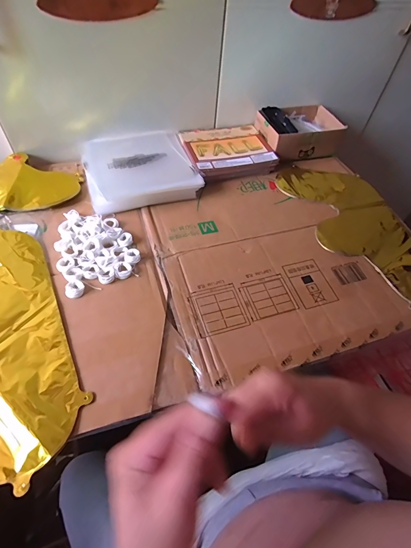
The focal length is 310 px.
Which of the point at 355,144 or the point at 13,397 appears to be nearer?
the point at 13,397

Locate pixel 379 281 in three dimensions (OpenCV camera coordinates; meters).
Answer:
(0.319, 0.014, 0.560)

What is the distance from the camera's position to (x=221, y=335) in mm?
467

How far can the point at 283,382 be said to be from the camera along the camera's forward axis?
0.274 metres

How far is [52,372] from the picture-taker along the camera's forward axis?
40.6 cm

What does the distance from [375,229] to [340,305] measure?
21.9cm

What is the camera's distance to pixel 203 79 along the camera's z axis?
0.695 meters

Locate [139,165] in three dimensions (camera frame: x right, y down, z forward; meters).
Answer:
(-0.142, -0.234, 0.662)

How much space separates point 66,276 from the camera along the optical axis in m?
0.498

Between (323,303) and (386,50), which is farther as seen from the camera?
(386,50)

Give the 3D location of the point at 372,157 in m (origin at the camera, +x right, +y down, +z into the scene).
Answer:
(0.583, -0.409, 1.071)

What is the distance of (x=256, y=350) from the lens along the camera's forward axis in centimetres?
46.0

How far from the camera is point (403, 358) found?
93.2 cm

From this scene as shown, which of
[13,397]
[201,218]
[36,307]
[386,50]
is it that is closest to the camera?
[13,397]

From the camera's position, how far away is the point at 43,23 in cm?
52.3

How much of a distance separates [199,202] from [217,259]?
152 mm

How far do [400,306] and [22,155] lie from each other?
814 mm

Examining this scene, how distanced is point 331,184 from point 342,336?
401 mm

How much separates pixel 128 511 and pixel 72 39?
702 mm

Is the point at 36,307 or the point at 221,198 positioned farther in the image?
the point at 221,198

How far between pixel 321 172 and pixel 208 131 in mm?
300

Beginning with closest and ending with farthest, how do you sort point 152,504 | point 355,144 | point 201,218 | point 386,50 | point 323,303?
point 152,504 < point 323,303 < point 201,218 < point 386,50 < point 355,144

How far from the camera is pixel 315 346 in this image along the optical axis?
1.552 ft
